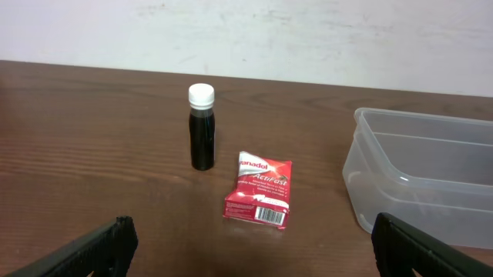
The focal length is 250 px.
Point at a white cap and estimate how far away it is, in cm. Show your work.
Pixel: (201, 91)
Endpoints: (201, 83), (201, 109)
Apparent size = 109 - 83 = 26 px
Physical size ≈ 3.1 cm
Depth = focal length · physical size / apparent size = 250 · 3.1 / 26 = 29.8 cm
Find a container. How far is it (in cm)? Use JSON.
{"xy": [418, 169], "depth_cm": 37.2}
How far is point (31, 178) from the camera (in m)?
0.296
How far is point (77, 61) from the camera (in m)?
0.537
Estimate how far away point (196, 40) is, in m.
0.523
